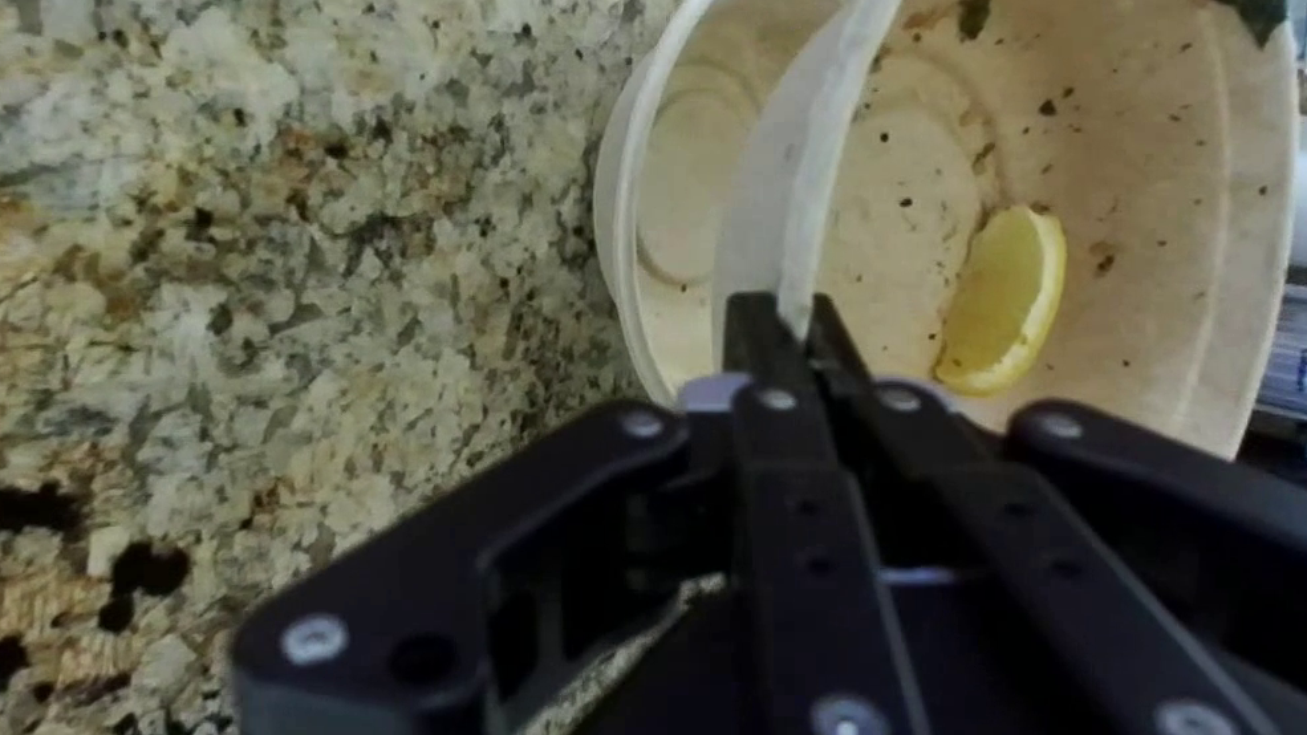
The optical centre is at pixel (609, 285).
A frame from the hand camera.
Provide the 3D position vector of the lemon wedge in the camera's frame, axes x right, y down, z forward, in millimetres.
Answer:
[111, 8, 275]
